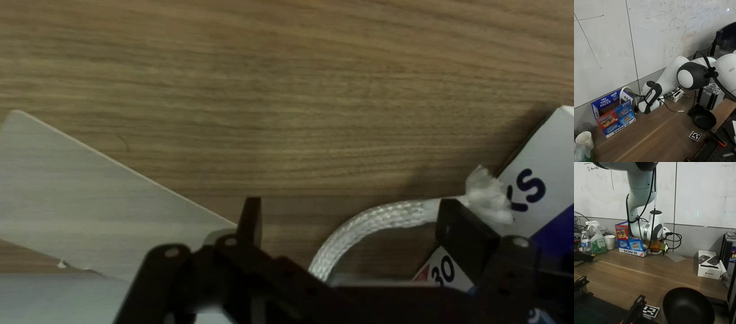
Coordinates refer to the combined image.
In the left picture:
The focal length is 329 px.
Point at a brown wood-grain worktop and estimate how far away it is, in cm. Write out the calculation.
Pixel: (287, 112)
Endpoints: (65, 132), (528, 132)
Size in the image = 528 - 65 = 463 px
True size ≈ 22.3 cm
Distance = focal length * true size / size in the image = 329 * 22.3 / 463 = 15.8 cm
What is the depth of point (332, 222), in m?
0.203
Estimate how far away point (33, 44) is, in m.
0.121
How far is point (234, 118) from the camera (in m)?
0.148
